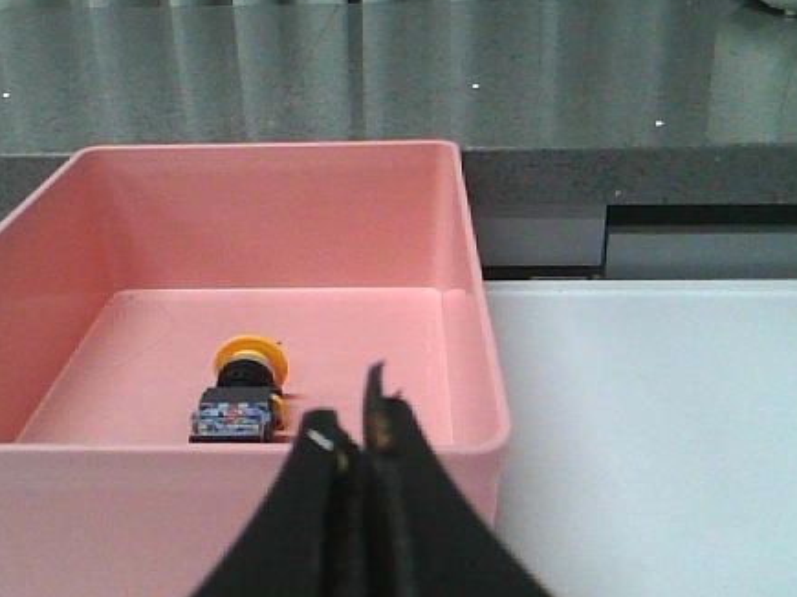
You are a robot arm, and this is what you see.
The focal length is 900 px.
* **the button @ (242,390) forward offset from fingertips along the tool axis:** 27.4 cm.
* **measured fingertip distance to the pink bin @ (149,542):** 20.4 cm.
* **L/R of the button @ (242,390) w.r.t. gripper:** Left.
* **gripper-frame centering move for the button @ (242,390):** Left: 5.2 cm; down: 15.1 cm.
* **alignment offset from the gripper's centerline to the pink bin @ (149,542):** Left: 6.7 cm; down: 13.0 cm.
